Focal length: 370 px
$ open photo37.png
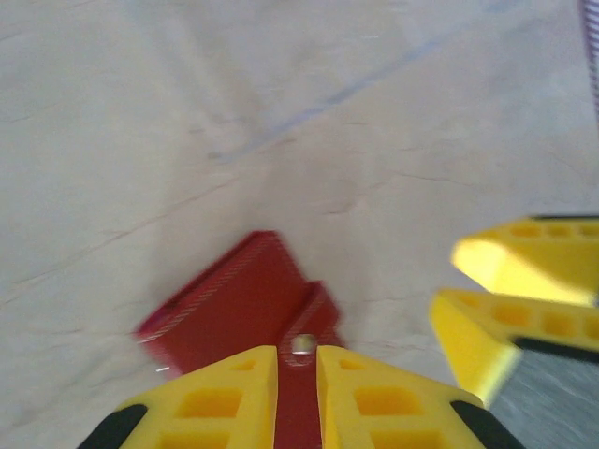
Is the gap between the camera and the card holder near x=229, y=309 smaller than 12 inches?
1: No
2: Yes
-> 2: Yes
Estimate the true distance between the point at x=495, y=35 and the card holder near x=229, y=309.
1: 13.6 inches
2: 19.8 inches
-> 1: 13.6 inches
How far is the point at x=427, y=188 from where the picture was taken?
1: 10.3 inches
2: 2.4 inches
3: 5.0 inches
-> 1: 10.3 inches
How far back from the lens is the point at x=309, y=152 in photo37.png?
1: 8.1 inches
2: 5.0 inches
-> 1: 8.1 inches
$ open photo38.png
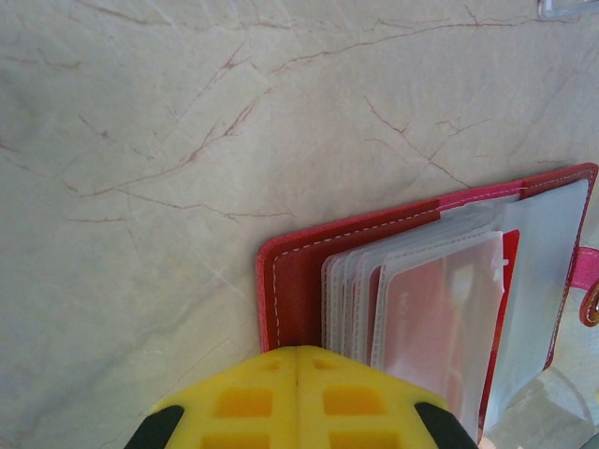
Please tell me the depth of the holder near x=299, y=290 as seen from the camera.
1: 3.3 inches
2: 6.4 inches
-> 1: 3.3 inches
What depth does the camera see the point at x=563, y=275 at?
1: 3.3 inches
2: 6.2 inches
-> 2: 6.2 inches
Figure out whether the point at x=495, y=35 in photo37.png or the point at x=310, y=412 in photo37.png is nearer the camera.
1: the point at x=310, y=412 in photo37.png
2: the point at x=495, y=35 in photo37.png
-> 1: the point at x=310, y=412 in photo37.png
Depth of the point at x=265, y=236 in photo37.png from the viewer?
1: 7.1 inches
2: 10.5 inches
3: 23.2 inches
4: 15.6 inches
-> 1: 7.1 inches
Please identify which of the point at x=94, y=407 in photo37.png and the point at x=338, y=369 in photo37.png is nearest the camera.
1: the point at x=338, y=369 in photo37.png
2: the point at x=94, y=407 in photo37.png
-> 1: the point at x=338, y=369 in photo37.png
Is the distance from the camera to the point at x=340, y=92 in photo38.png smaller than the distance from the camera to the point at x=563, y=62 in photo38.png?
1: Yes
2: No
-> 1: Yes
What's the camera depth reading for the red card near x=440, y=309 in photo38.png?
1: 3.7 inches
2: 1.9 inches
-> 1: 3.7 inches
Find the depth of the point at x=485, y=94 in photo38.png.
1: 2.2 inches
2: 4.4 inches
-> 2: 4.4 inches
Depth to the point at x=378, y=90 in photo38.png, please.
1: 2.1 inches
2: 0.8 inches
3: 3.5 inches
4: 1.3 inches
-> 3: 3.5 inches
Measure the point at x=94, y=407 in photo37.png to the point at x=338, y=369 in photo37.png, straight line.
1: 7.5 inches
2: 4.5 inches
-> 2: 4.5 inches
